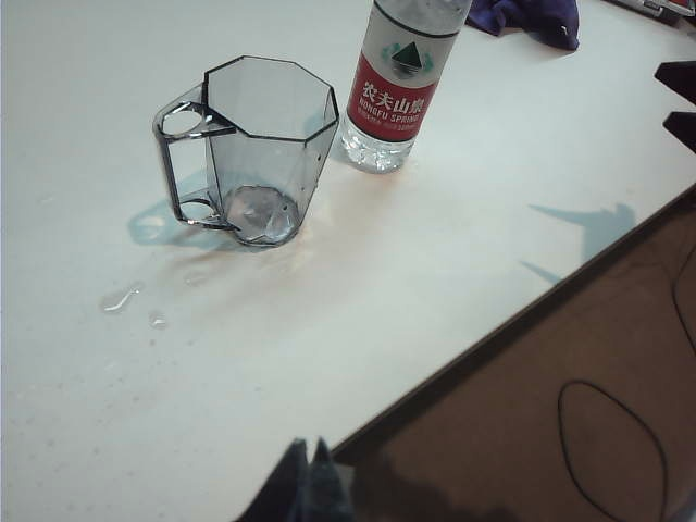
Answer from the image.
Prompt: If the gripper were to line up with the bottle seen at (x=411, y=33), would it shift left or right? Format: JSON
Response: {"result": "right"}

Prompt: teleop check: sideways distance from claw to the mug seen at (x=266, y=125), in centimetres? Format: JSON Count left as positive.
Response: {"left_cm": 5.6}

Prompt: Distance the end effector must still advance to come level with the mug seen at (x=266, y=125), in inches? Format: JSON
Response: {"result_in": 11.1}

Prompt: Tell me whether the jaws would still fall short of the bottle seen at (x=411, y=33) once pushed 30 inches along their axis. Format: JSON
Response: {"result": false}

